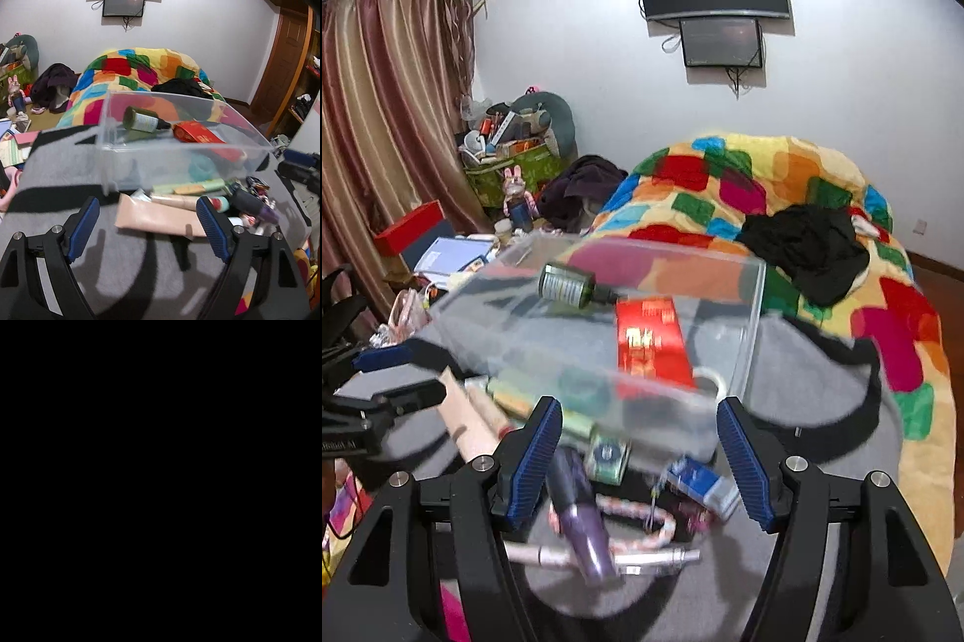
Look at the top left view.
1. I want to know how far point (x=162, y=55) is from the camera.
75.0 centimetres from the camera.
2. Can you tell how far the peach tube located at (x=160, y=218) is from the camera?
Maybe 14.1 centimetres.
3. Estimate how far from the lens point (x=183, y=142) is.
28.1 centimetres or so.
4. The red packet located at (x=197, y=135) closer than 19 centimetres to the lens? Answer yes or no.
no
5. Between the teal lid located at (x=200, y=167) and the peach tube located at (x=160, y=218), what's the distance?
Close to 8.2 centimetres.
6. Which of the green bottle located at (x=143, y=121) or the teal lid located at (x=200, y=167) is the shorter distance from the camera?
The teal lid is nearer the lens.
